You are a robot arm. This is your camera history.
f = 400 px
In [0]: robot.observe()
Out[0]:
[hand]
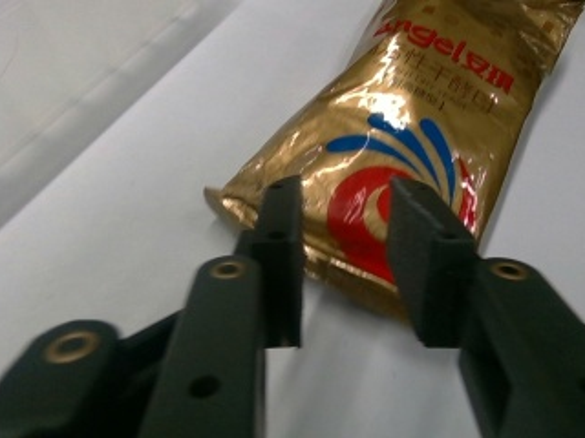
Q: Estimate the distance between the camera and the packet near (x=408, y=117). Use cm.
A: 14.5 centimetres
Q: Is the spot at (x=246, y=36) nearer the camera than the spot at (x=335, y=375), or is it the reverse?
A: The spot at (x=335, y=375)
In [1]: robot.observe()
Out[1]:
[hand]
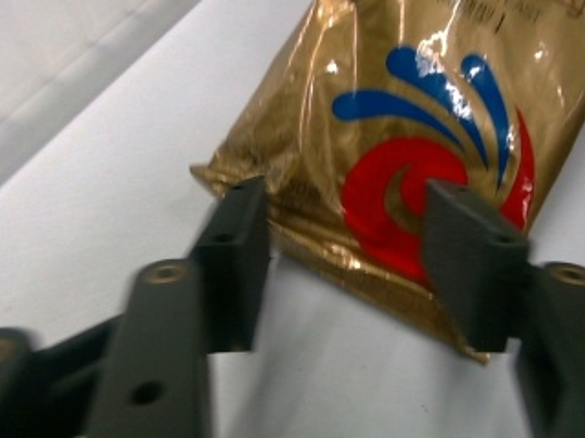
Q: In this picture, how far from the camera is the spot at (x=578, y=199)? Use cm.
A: 12.5 centimetres
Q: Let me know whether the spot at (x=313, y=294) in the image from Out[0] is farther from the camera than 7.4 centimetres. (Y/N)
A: Y
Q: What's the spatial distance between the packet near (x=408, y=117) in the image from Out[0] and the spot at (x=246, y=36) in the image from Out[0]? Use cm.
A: 11.6 centimetres
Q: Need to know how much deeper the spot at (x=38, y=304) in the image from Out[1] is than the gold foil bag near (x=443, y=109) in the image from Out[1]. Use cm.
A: 2.3 centimetres
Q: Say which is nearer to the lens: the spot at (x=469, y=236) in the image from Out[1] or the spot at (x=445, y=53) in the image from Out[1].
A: The spot at (x=469, y=236) in the image from Out[1]
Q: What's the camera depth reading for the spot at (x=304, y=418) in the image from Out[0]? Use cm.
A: 11.8 centimetres
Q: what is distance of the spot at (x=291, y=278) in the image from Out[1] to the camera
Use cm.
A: 11.7 centimetres
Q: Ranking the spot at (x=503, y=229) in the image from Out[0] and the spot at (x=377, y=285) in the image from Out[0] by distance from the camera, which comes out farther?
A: The spot at (x=503, y=229) in the image from Out[0]
